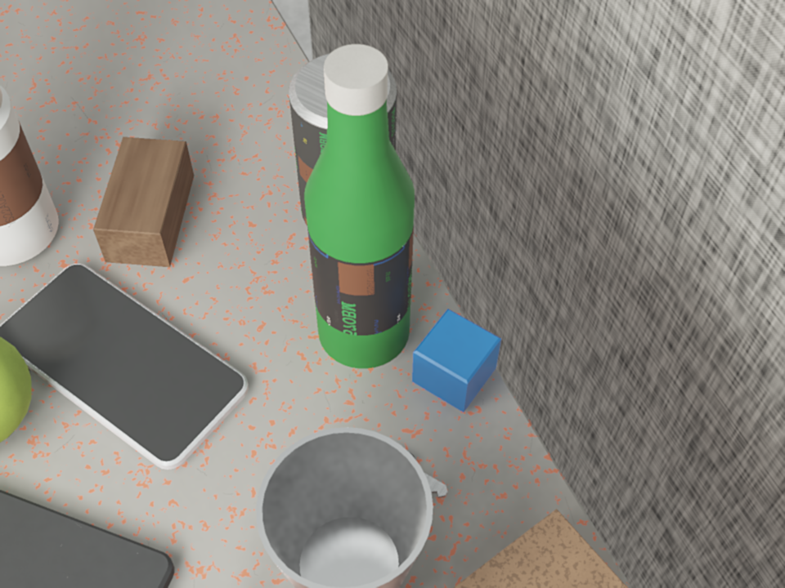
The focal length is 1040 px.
Of the pair the cup near (344, 510) and the block near (145, 202), the one farther out is the block.
The estimated depth of the cube near (455, 359) from the camera is 62 cm.
The distance between the camera and point (132, 311) comes out to 68 cm.
The block near (145, 202) lies at a distance from point (471, 392) of about 25 cm.
